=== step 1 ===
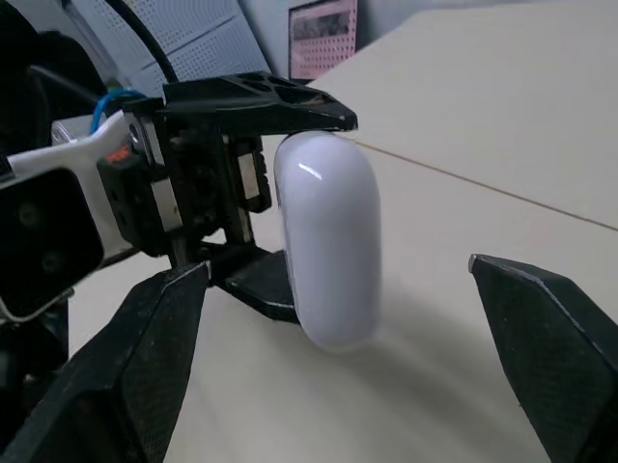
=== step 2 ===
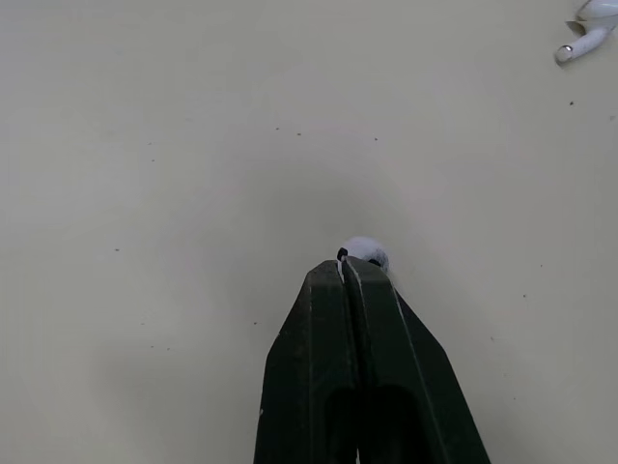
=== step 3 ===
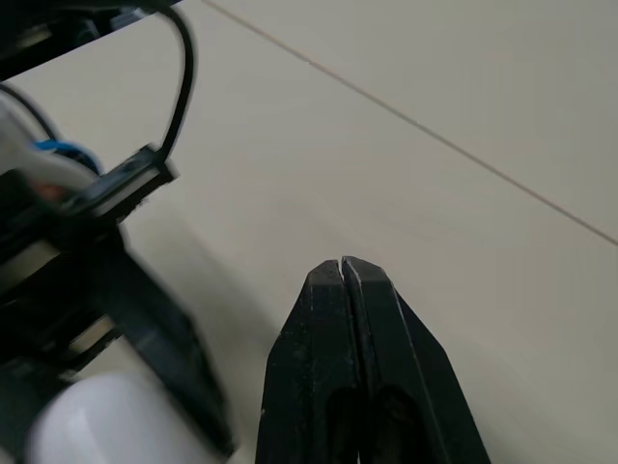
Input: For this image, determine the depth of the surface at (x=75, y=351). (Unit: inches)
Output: 5.0 inches.
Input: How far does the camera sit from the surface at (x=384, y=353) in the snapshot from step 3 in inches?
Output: 2.4 inches.
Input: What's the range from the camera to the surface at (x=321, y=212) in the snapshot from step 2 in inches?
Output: 4.4 inches.
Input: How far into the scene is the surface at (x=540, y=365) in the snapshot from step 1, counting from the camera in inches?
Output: 2.9 inches.
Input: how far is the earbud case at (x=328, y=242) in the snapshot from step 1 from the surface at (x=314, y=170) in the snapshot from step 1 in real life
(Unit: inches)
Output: 0.6 inches.
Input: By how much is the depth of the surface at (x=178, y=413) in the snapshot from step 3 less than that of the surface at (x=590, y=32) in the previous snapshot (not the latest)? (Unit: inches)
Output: 2.0 inches.
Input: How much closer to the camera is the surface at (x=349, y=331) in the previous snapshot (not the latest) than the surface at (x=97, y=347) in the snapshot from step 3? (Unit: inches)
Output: 2.6 inches.
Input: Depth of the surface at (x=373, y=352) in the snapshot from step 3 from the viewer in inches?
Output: 2.4 inches.
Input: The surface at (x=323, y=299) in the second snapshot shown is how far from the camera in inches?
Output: 2.8 inches.
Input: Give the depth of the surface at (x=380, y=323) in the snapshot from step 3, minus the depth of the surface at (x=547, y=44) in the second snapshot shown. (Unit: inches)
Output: -2.9 inches.
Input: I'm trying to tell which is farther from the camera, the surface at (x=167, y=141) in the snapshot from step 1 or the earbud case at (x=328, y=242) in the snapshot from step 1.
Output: The surface at (x=167, y=141) in the snapshot from step 1.
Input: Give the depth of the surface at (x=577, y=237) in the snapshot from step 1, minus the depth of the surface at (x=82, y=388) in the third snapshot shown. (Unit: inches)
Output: 6.3 inches.
